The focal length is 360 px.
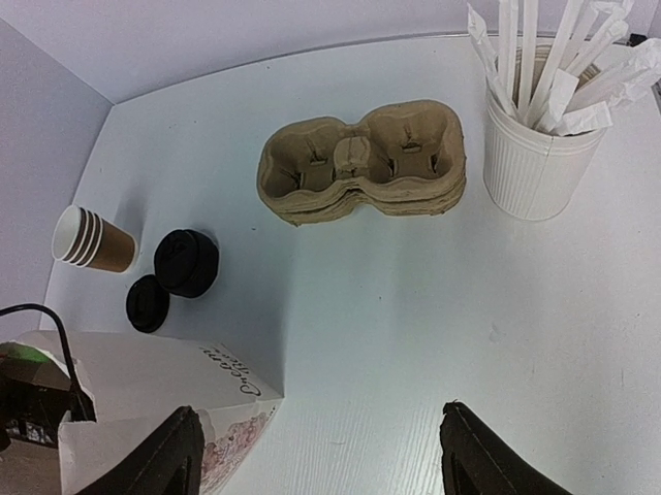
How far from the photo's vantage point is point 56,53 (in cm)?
56.7

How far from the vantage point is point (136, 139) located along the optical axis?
2.131 ft

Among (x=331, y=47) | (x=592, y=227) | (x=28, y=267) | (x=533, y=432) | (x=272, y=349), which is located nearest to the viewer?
(x=533, y=432)

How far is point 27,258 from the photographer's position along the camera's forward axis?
594 mm

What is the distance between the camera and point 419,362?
1.102ft

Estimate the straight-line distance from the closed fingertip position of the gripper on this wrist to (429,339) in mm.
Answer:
272

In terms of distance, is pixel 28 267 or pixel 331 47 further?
pixel 28 267

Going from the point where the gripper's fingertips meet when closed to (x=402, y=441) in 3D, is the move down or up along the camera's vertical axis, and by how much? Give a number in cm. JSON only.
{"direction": "down", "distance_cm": 14.4}

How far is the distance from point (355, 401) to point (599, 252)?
0.304 metres

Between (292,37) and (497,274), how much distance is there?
1.631 ft

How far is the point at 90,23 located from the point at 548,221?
82.9 centimetres

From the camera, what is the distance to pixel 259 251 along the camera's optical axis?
44.6 centimetres

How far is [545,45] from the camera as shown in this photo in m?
0.223

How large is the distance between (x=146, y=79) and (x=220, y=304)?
0.578 metres

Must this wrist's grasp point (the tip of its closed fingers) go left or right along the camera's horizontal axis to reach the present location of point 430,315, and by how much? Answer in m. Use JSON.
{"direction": "right", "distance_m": 0.110}

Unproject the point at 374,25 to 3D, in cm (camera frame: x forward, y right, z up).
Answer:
(48.6, 8.2, 35.6)

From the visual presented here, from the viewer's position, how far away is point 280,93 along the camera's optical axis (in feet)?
1.723

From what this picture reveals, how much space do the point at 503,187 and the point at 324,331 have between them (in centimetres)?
24.0

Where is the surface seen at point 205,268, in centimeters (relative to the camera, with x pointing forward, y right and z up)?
(44.1, -15.2, -2.6)

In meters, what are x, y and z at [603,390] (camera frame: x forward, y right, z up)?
(0.255, 0.277, -0.140)

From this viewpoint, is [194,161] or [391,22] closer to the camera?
[391,22]

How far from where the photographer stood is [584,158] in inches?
8.62

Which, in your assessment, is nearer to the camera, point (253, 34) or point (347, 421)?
point (347, 421)

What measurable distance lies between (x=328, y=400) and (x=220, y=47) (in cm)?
61.5

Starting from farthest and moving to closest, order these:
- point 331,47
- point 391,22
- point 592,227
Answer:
point 331,47 > point 391,22 > point 592,227

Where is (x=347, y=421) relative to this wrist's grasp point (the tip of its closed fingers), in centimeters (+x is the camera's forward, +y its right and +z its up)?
(25.0, 2.6, -13.0)

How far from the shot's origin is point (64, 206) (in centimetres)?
67.7
